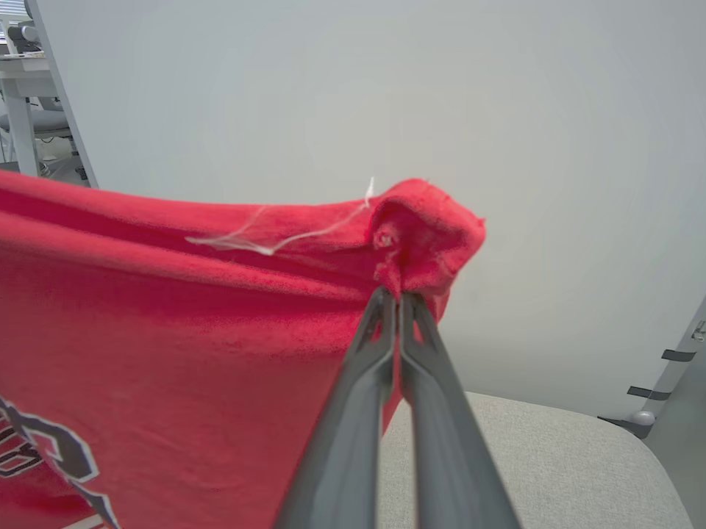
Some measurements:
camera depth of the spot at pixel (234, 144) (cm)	66.4
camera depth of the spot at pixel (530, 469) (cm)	39.0
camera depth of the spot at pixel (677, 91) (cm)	38.4
